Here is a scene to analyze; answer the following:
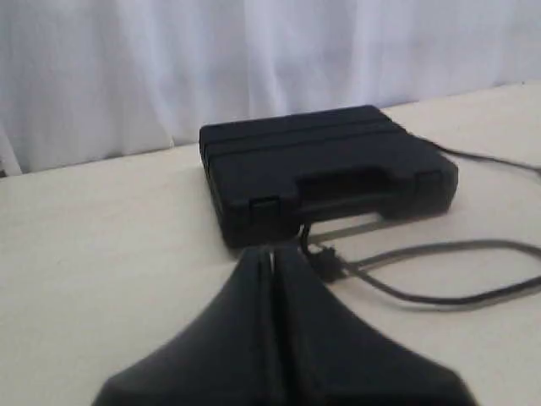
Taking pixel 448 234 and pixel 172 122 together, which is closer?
pixel 448 234

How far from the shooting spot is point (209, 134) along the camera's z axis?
21.12 inches

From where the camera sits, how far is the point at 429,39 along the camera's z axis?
71.9 cm

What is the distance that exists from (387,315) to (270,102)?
1.383ft

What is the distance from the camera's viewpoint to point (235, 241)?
426mm

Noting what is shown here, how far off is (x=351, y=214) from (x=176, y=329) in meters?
0.212

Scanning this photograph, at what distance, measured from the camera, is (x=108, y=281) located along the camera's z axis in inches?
15.74

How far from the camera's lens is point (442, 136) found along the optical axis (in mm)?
637

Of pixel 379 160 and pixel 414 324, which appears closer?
pixel 414 324

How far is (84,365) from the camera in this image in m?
0.323

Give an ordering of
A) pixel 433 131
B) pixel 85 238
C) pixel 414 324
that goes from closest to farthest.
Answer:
pixel 414 324 → pixel 85 238 → pixel 433 131

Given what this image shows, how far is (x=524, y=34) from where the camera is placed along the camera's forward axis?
2.519 feet

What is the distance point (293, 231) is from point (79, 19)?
1.296 ft

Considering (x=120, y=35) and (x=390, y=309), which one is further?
(x=120, y=35)

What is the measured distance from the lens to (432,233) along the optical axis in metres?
0.431

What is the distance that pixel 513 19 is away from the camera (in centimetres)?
74.5

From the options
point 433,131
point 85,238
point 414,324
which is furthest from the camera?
point 433,131

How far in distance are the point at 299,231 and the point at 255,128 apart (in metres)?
0.170

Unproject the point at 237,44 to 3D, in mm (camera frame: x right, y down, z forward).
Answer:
(-47, -210, 628)

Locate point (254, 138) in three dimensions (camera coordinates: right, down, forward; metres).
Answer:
(-0.019, -0.058, 0.522)

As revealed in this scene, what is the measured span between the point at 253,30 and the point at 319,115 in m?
0.167

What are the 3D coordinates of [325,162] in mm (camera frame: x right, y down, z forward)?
(63, -24, 463)

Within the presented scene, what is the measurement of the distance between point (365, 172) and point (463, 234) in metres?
0.116
